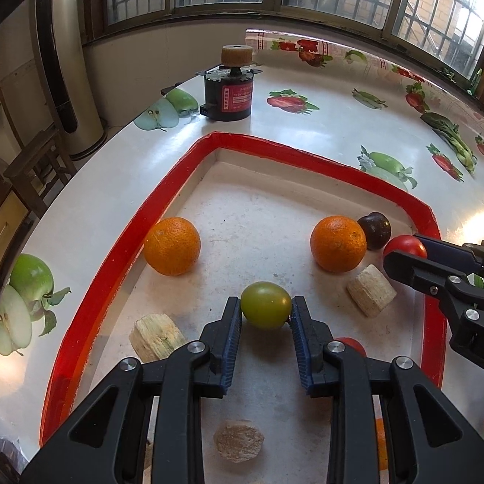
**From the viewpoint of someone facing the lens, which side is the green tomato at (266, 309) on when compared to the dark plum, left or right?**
right

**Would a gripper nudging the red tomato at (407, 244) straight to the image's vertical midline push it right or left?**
left

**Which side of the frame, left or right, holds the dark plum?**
right

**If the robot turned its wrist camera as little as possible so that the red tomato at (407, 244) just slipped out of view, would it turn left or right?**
left

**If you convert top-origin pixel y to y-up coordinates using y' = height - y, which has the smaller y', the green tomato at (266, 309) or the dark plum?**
the green tomato

